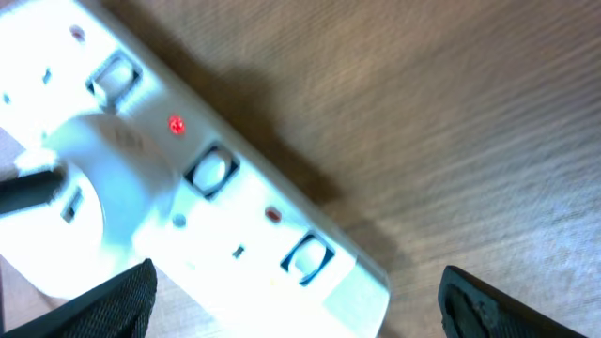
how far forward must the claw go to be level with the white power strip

1.0 inches

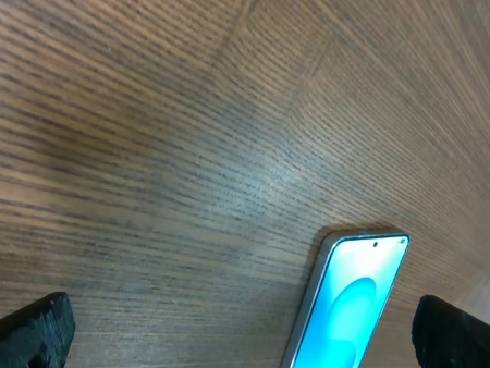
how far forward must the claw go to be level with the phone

3.1 inches

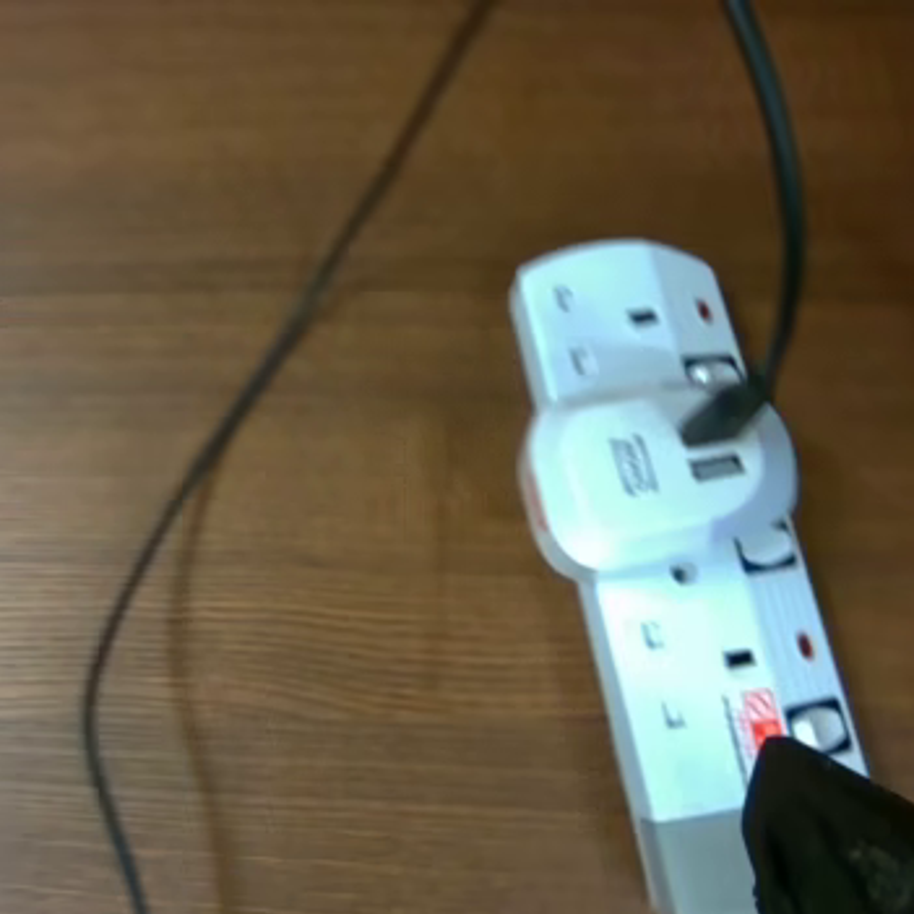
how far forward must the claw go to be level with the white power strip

5.2 inches

